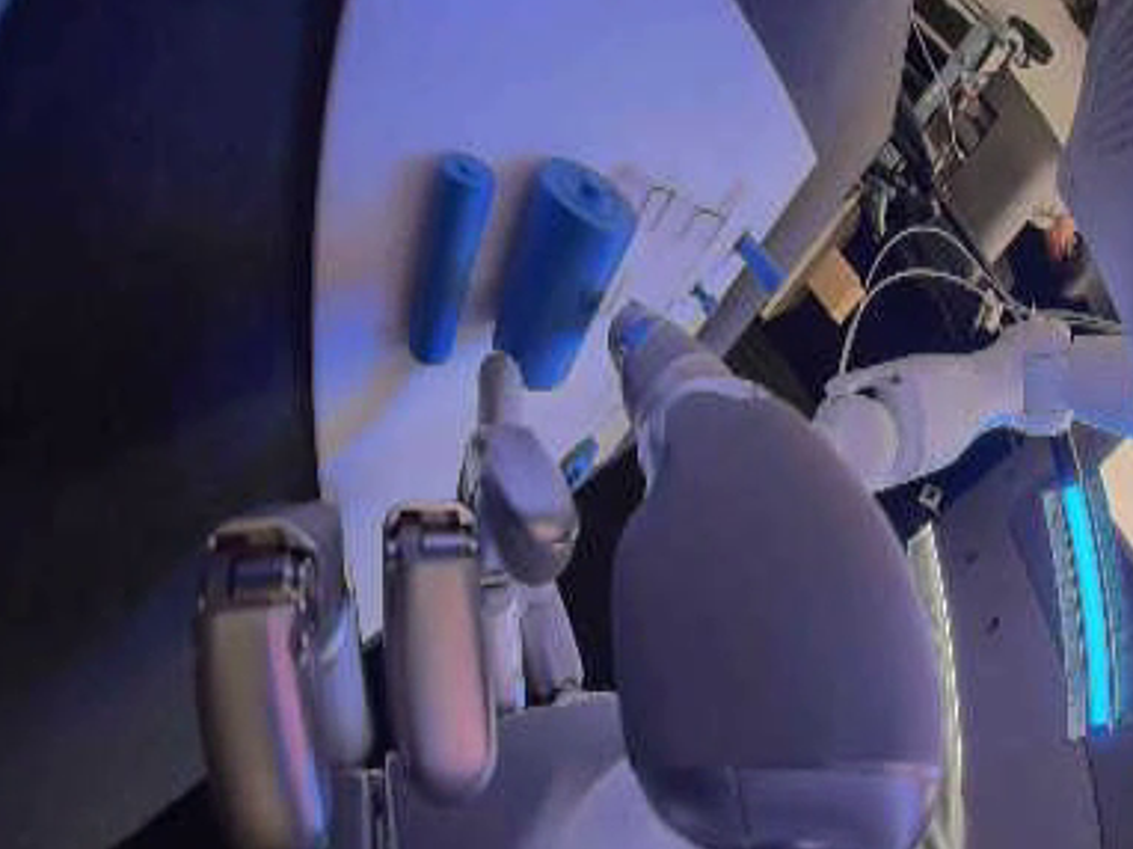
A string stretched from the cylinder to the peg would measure 34 millimeters.
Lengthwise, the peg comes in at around 47 millimeters.
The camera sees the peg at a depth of 88 millimeters.
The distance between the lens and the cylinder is 109 millimeters.
